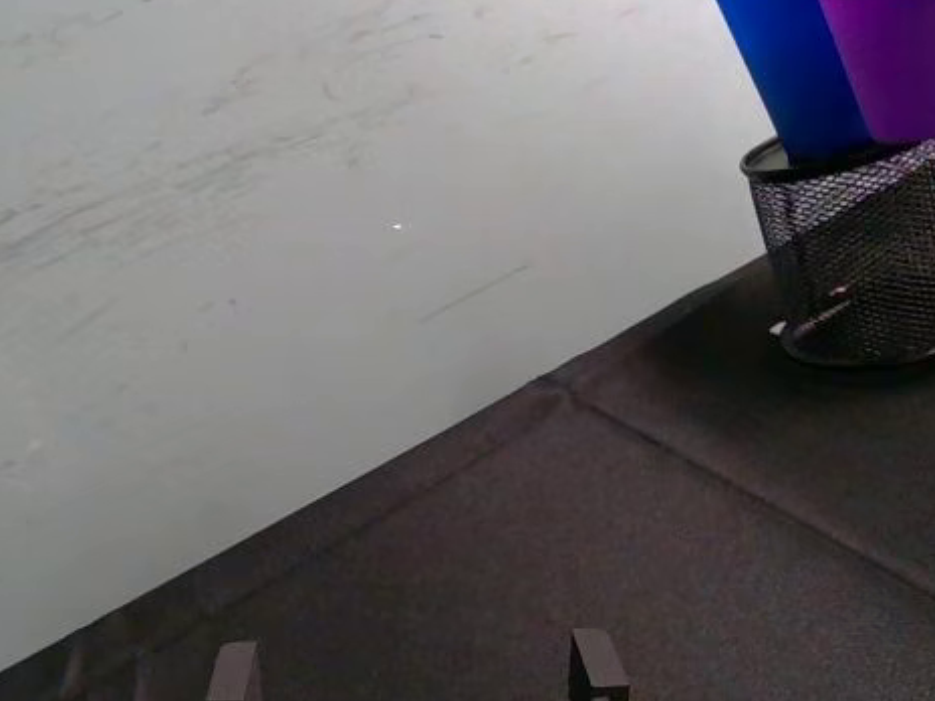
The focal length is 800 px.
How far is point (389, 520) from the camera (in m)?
0.40
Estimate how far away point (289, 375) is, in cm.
71.6
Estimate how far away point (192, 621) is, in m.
0.39
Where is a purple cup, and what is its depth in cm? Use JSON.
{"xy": [925, 31], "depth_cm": 28.2}
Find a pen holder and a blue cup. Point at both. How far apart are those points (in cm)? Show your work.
Pen holder: at (865, 250), depth ≈ 32.9 cm
Blue cup: at (784, 49), depth ≈ 32.0 cm
Difference across the image ≈ 8.9 cm
Depth difference = 32.9 − 32.0 = 0.9 cm
Total distance = √(difference across the image² + depth difference²) = √(8.9² + 0.9²) = 8.9 cm
